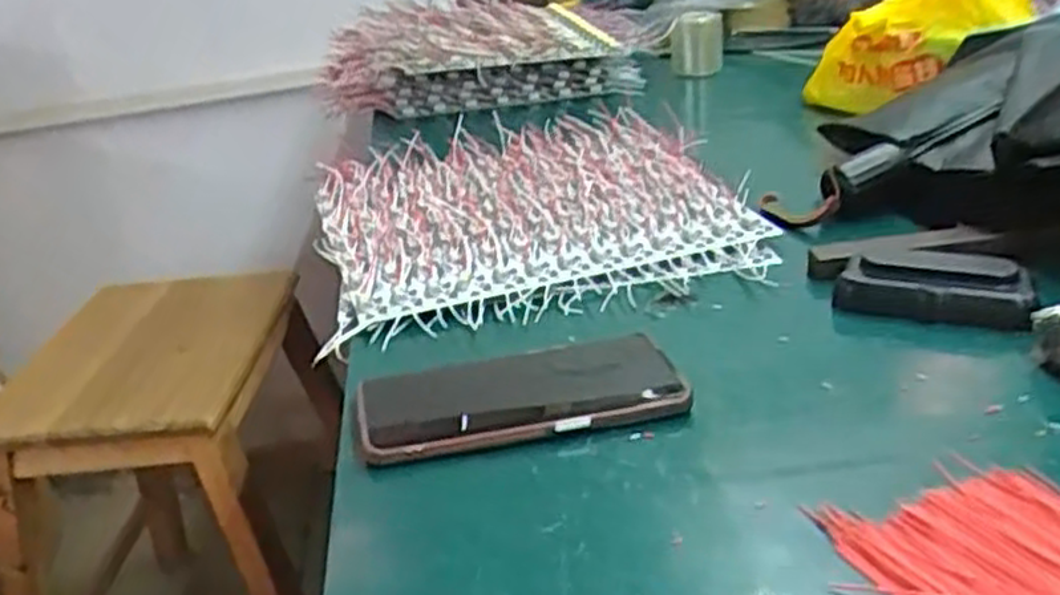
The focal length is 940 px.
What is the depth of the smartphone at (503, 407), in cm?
48.4
